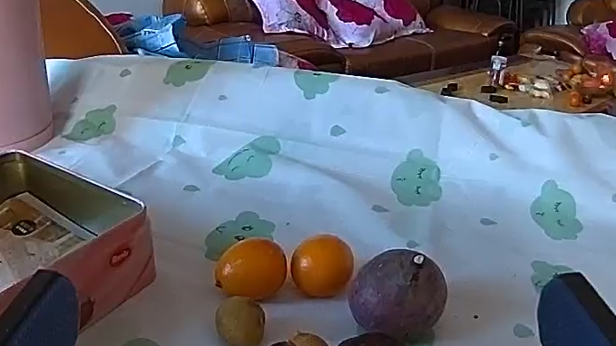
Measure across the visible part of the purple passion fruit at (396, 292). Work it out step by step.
True size ≈ 4.9 cm
Opposite edges: (353, 280), (445, 307)
Size in pixels = √((445 - 353)² + (307 - 280)²) = 96 px
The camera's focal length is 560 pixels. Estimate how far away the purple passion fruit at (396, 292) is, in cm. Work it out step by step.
Distance = focal length · true size / size in pixels = 560 · 4.9 / 96 = 28.6 cm
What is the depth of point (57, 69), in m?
0.596
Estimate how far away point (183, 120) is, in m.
0.527
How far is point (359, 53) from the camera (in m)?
2.662
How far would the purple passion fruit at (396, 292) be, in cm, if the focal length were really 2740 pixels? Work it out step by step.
Distance = focal length · true size / size in pixels = 2740 · 4.9 / 96 = 139.9 cm
